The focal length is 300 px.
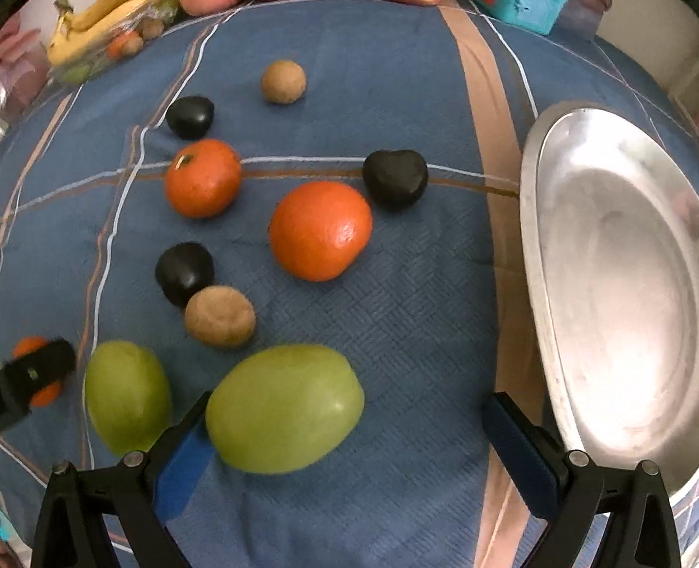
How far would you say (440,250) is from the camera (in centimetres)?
12.5

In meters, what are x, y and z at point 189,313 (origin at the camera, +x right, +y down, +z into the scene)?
(-0.060, 0.010, 0.102)

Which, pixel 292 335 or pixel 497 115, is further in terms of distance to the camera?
pixel 497 115

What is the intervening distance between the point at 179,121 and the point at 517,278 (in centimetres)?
19.5

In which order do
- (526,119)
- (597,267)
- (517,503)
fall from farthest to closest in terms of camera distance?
(526,119)
(597,267)
(517,503)

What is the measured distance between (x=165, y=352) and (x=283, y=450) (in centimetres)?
7.7

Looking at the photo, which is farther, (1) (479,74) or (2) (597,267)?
(1) (479,74)

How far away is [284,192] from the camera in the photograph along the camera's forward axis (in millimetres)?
134

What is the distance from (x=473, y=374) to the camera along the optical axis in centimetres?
11.1

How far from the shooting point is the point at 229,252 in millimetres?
128

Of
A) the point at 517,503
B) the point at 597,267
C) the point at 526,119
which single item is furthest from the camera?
the point at 526,119

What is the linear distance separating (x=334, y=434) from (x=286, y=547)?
2.79 inches

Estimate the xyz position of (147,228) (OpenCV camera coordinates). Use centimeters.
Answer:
(-10.7, -3.2, 13.3)

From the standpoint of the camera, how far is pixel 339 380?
0.285ft

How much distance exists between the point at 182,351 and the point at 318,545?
10.3 cm

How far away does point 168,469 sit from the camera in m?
0.06

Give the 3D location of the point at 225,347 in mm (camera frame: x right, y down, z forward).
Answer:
(-48, 24, 107)

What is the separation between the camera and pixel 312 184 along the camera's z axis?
0.335 ft

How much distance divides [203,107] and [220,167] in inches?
2.41

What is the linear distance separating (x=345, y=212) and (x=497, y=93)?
146 mm

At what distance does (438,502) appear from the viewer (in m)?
0.10

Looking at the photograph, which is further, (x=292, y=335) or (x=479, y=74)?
(x=479, y=74)

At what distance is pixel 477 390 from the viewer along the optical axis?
0.358 feet
